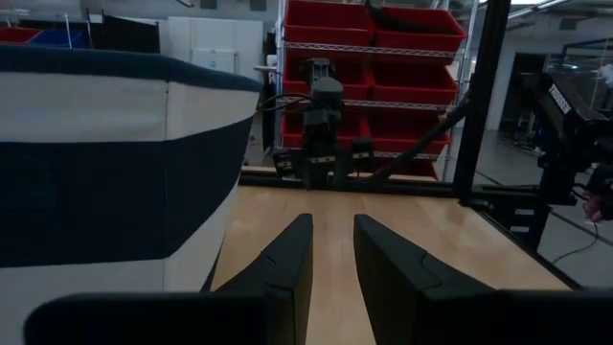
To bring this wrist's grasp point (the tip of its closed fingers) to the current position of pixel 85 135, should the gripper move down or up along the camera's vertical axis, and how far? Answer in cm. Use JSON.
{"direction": "up", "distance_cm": 3.6}

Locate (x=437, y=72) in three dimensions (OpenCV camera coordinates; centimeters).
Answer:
(88.9, -72.0, 213.7)

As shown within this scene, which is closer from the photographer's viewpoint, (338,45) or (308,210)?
(308,210)

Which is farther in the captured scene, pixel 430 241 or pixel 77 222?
pixel 430 241

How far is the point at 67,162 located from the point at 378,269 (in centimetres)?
13.4

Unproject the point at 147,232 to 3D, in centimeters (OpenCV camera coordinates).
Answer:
(-8.1, 2.8, 15.6)

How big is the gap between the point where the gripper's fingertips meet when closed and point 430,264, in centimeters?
4.4

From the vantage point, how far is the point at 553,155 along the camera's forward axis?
75.0 centimetres

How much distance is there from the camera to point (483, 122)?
701mm

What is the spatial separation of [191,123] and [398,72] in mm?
2170

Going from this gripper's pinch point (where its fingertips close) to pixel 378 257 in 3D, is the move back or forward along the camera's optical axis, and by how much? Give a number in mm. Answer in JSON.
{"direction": "back", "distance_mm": 27}

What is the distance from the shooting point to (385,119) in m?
2.142

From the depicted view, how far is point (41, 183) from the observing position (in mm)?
130

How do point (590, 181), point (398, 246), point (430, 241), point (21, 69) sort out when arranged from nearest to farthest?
point (398, 246) → point (21, 69) → point (430, 241) → point (590, 181)

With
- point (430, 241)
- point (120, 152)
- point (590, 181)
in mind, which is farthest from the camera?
point (590, 181)

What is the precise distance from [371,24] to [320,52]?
0.387 meters

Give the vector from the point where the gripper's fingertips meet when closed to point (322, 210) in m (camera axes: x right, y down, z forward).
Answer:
(0.017, 0.050, 0.524)

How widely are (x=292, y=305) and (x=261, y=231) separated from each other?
488 mm

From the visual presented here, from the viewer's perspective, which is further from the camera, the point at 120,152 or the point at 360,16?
the point at 360,16

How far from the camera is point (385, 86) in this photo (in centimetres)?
200.7

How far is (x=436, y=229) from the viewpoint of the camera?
575 mm

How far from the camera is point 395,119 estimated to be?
7.042 ft

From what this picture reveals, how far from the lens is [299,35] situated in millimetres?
1890

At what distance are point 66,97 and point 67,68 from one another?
11 millimetres

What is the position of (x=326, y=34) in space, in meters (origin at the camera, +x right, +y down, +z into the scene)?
(0.106, -0.875, 1.902)

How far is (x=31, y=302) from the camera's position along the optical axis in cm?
14.9

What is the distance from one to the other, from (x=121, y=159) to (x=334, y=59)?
2.045 m
